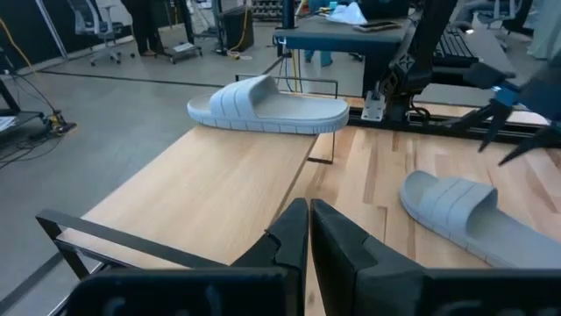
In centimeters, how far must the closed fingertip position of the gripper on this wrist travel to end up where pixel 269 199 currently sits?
22.4

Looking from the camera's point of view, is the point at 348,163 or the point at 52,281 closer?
the point at 348,163

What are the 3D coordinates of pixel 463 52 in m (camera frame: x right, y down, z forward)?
(0.606, -0.364, 0.943)

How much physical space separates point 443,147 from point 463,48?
0.553 m

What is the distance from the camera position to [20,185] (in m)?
2.354

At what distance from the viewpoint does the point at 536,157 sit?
61.1 cm

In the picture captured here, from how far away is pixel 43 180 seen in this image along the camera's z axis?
2398 millimetres

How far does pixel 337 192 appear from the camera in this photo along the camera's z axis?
54.8 cm

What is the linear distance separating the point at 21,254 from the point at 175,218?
2.130 metres

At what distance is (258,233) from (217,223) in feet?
0.152

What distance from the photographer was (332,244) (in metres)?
0.072

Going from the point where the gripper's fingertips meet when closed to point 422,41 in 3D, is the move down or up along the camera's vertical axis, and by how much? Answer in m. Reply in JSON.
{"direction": "up", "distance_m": 0.258}

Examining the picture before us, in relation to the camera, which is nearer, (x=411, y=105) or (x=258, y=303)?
(x=258, y=303)

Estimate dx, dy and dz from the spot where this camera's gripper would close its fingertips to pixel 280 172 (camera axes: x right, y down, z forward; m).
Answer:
(-0.013, -0.004, 0.260)

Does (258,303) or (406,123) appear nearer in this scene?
(258,303)

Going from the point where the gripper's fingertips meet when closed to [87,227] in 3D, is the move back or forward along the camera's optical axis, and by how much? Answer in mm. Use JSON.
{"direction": "forward", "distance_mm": 149}

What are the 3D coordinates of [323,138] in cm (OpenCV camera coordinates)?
(10.4, -5.7, 72.4)

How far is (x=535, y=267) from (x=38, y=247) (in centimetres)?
238.4

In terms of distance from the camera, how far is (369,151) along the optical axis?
26.08 inches

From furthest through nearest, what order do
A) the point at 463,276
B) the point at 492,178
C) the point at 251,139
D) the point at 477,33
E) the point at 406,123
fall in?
the point at 477,33
the point at 406,123
the point at 492,178
the point at 251,139
the point at 463,276

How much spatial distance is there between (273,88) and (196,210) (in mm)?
254

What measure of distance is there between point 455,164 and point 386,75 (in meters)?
0.257

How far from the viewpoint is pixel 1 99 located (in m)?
3.736

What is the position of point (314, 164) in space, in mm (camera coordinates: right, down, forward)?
(69, 8, 630)

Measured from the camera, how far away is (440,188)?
47.7cm

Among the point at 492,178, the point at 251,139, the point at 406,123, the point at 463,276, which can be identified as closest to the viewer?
the point at 463,276

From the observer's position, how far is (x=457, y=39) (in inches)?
42.54
